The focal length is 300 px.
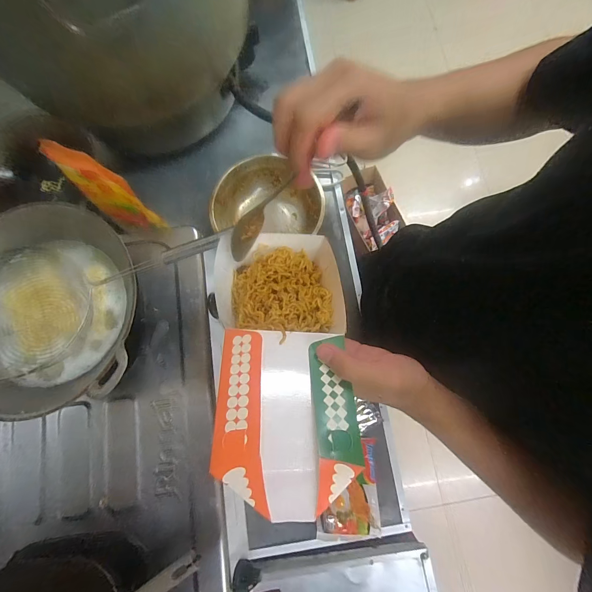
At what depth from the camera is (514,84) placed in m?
0.299

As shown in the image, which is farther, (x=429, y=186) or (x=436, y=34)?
(x=436, y=34)

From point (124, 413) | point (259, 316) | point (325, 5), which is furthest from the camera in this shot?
point (325, 5)

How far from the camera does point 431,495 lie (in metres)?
1.283

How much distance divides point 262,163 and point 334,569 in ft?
2.435

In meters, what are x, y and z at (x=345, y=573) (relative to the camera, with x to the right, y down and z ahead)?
(0.083, 0.463, 0.504)

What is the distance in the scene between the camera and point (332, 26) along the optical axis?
6.306 ft

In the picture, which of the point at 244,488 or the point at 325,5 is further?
the point at 325,5

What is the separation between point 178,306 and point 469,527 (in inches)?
59.93

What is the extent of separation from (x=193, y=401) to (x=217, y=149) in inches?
20.76

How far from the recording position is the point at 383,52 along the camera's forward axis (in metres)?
2.099

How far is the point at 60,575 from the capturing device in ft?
1.257

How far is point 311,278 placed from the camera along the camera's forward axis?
33.0cm

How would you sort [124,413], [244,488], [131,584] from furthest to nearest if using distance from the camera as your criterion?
[124,413], [131,584], [244,488]

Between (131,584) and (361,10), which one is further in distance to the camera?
(361,10)

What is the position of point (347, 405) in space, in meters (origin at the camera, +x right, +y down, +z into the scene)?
(0.040, 0.086, 0.238)

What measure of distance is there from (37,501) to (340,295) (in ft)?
1.793

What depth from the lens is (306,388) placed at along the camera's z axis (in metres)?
0.238

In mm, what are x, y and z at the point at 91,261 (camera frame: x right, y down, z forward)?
(-300, -50, 443)

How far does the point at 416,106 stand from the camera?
0.797 feet

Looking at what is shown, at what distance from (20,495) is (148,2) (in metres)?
0.699

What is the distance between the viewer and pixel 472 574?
1.193 metres

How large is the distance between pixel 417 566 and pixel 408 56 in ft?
9.121
